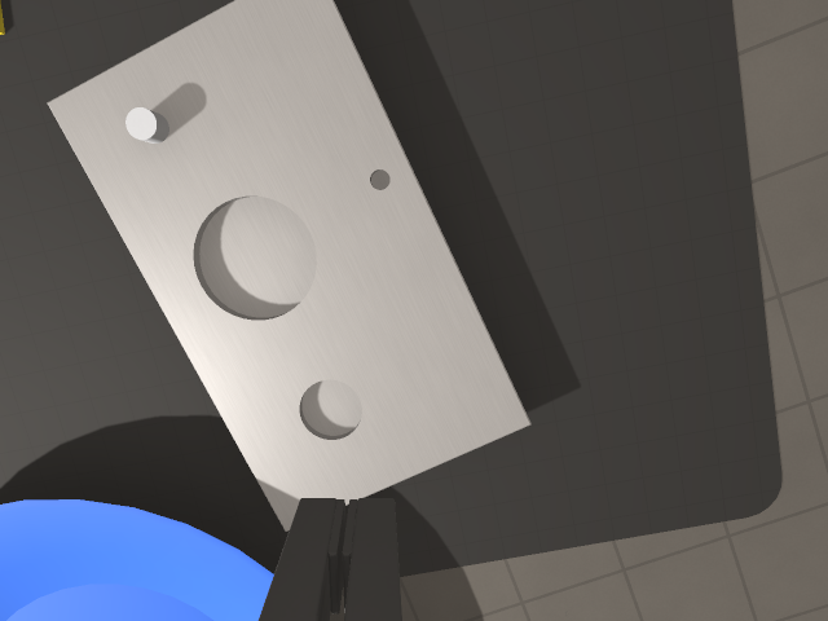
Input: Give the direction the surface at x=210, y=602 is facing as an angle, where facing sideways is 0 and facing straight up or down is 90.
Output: 70 degrees
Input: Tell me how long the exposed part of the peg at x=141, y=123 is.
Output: 0.8 cm
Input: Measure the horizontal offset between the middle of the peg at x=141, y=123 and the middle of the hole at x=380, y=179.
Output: 7.7 cm
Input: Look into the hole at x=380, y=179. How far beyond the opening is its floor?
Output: 0.4 cm
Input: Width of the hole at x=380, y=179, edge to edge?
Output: 0.7 cm
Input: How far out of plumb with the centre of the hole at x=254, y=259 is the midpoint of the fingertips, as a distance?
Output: 6.4 cm
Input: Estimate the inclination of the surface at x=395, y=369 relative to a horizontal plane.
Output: 0 degrees
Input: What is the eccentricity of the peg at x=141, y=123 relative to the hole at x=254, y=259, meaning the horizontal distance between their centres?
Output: 5.4 cm
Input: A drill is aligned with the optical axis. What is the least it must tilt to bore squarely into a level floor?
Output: 10 degrees
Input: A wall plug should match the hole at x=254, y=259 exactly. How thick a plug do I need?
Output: 4.3 cm
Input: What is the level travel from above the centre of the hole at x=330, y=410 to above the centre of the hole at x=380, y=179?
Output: 8.3 cm
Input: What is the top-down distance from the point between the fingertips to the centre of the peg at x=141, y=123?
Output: 11.7 cm
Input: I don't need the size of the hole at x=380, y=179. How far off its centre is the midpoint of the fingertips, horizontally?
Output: 7.3 cm
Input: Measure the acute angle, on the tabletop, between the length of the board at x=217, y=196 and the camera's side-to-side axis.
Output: 64 degrees
